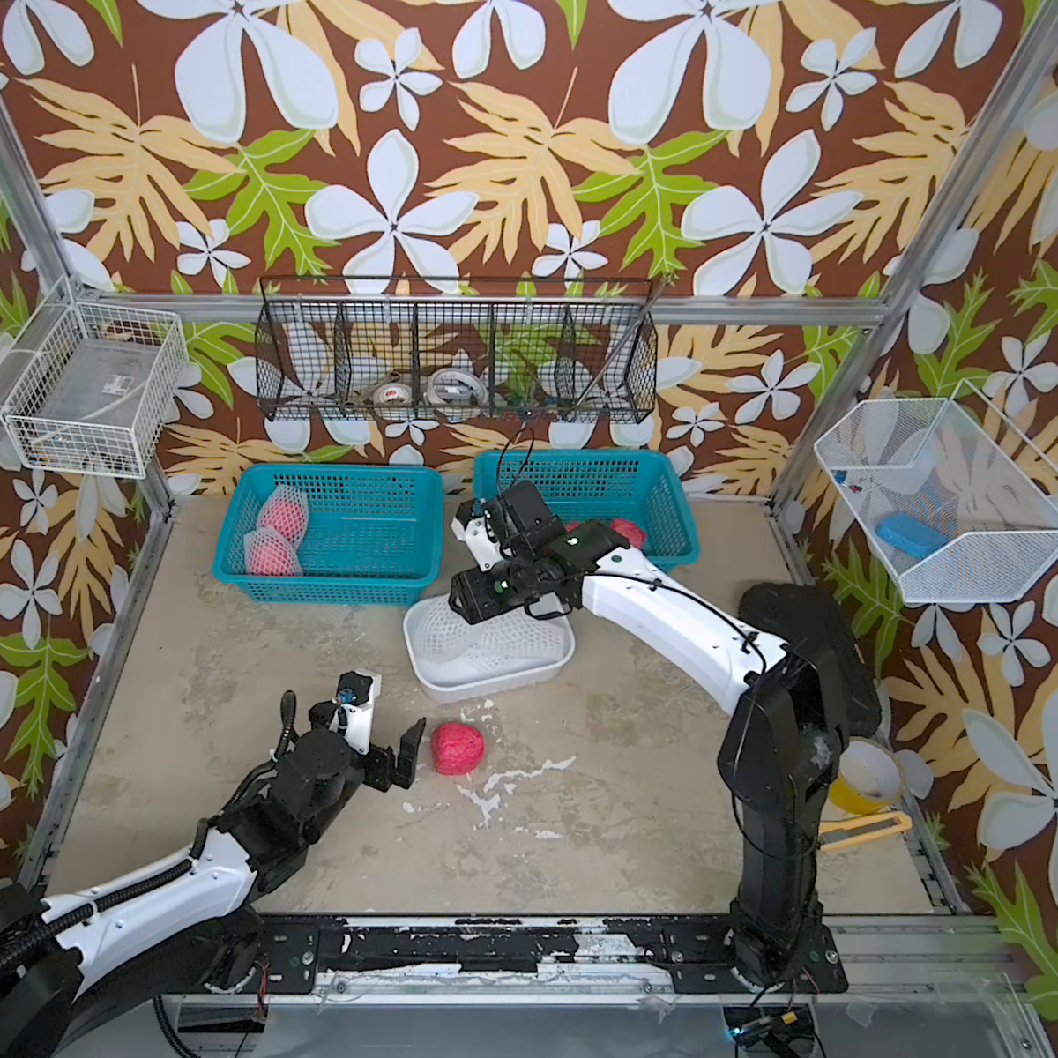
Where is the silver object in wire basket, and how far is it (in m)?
(457, 388), 0.989 m
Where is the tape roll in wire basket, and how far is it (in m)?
(387, 394), 0.979 m
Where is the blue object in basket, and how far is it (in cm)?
(909, 534), 80.2 cm
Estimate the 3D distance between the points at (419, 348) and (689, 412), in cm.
48.6
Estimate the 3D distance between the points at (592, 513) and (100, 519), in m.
0.857
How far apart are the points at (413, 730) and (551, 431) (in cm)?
62.3
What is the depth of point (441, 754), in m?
0.859
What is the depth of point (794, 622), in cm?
97.6
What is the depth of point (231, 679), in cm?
99.2
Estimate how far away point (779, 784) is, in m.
0.503
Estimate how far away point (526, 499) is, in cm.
69.6
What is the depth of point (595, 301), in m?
0.951
